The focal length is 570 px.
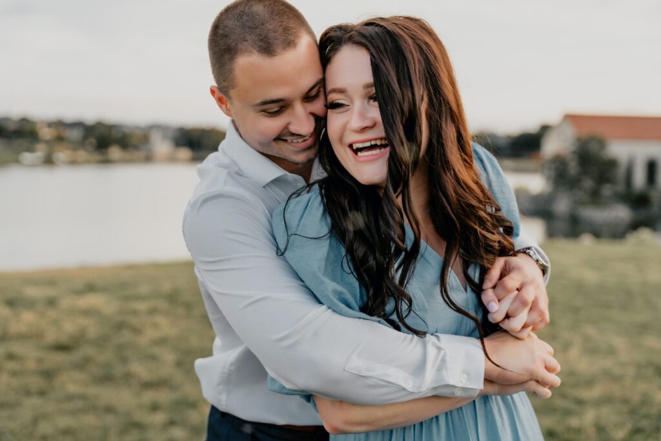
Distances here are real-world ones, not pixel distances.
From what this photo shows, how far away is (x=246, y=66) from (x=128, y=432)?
3.05 meters

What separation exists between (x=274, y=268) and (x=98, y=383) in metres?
3.79

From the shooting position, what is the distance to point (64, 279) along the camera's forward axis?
314 inches

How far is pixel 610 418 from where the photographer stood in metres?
4.16

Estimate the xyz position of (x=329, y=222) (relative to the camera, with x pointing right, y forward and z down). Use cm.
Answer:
(0, 160, 1)

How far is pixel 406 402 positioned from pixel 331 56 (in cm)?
104

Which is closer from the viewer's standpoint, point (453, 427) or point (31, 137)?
point (453, 427)

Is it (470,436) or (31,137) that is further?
(31,137)

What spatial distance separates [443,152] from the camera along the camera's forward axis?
5.70 ft

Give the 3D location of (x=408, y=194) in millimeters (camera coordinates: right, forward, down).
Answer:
(224, 1657, -74)

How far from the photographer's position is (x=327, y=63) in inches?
71.2

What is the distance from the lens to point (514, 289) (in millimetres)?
1688

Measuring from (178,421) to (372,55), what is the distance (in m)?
3.40

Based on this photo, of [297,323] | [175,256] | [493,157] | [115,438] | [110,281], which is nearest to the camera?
[297,323]

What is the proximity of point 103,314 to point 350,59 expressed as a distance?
5299mm

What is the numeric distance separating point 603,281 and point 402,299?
7554 millimetres

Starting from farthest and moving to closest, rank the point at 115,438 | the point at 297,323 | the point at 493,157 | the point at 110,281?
the point at 110,281, the point at 115,438, the point at 493,157, the point at 297,323

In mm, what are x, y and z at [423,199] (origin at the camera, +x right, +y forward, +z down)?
(290, 1796, -65)

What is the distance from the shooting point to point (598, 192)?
47.8 meters

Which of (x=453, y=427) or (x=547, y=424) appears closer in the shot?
(x=453, y=427)

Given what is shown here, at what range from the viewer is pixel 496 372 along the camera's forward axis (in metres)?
1.58

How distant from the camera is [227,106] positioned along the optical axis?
2182 mm

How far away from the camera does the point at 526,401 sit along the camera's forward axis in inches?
71.9
